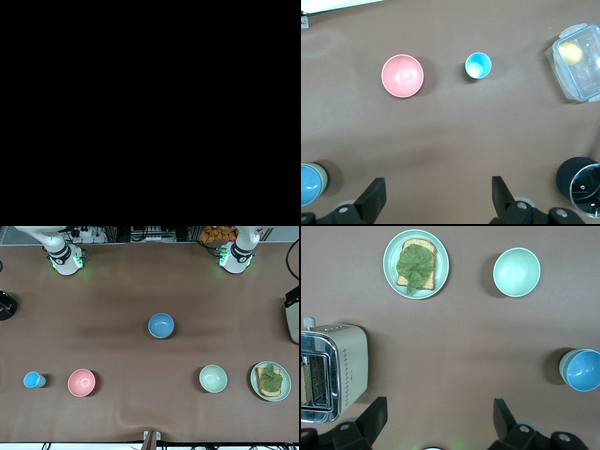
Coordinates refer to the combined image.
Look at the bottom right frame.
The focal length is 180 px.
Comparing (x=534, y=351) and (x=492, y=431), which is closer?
(x=534, y=351)

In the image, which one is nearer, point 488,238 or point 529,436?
point 529,436

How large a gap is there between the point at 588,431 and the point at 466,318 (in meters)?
0.625

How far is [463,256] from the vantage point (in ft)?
1.839

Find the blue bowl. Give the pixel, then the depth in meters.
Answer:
[582,370], 0.605 meters

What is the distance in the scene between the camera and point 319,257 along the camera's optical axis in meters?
0.566

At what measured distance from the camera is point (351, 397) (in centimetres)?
52.6

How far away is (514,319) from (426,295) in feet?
0.969

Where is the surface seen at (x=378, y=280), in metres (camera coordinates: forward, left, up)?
(0.579, 0.237, 0.192)

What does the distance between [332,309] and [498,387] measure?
0.629m

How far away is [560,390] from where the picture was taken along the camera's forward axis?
64.6 cm

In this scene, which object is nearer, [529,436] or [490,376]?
[529,436]

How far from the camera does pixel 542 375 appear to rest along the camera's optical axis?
0.635m

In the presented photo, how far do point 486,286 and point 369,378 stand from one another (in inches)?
20.38

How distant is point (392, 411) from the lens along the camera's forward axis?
2.206 ft

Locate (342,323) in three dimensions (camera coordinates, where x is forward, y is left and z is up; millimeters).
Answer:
(608, 370, 57)

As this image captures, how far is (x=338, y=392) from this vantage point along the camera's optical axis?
1.533 ft

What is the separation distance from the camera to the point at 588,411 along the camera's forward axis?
660 millimetres
